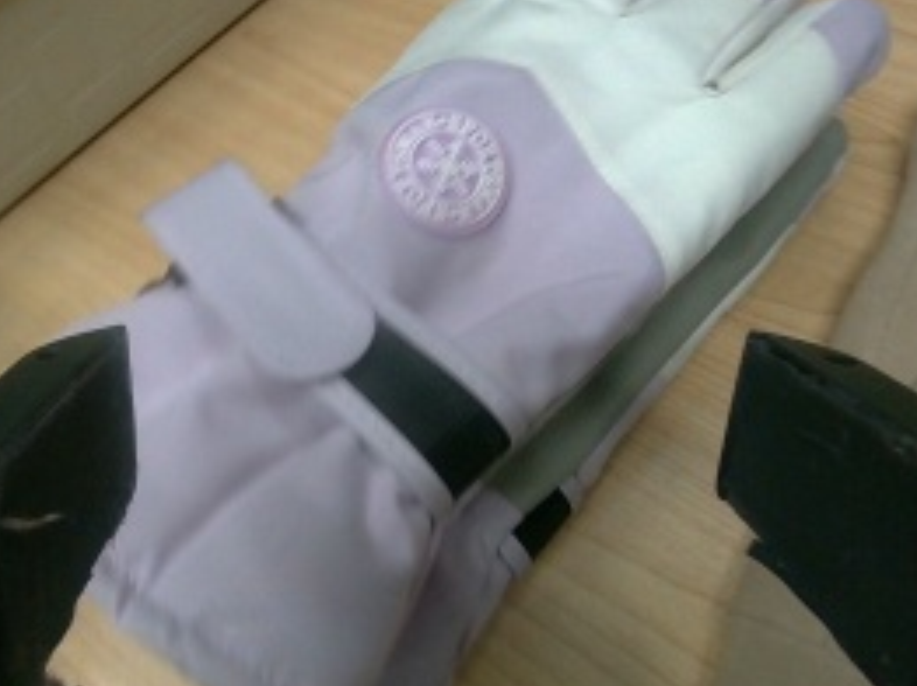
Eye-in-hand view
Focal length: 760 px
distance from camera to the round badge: 16.3 cm.
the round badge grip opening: 2.6 cm.
